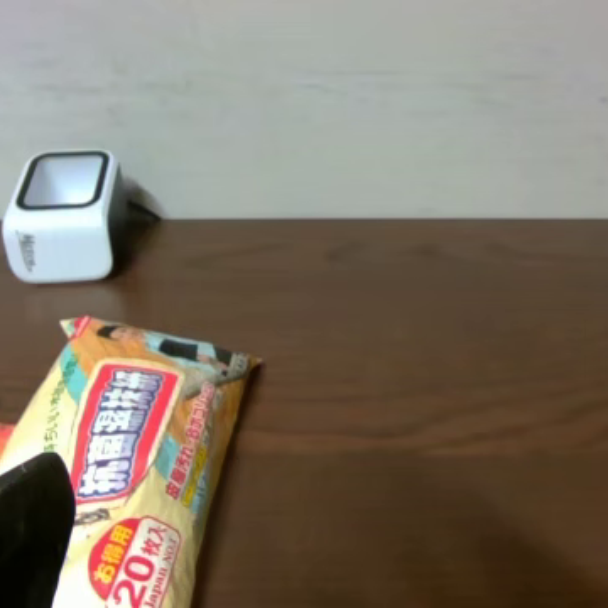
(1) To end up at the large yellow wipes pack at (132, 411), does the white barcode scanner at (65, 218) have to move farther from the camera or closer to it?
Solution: Closer.
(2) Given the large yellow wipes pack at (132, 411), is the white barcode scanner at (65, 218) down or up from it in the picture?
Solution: Up.
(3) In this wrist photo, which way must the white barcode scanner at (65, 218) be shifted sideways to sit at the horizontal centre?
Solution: Right.
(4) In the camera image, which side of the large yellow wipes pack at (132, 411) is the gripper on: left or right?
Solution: Right.
